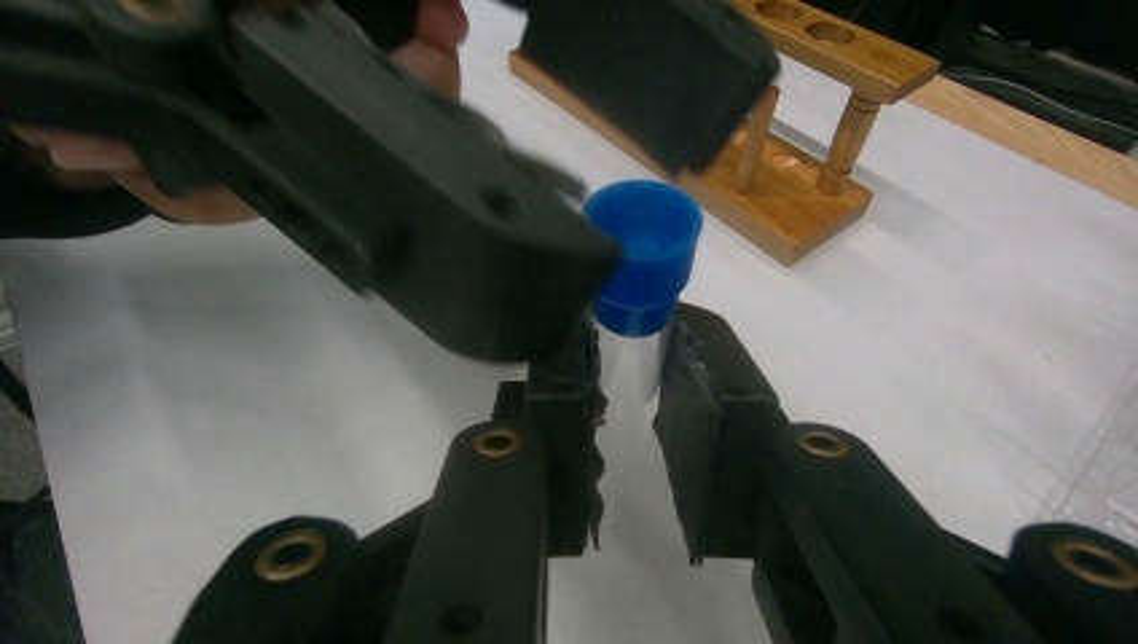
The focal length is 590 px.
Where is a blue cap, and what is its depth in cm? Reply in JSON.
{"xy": [645, 213], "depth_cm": 7.1}
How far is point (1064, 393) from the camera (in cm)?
24.5
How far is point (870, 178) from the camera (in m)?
0.338
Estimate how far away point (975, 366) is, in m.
0.253
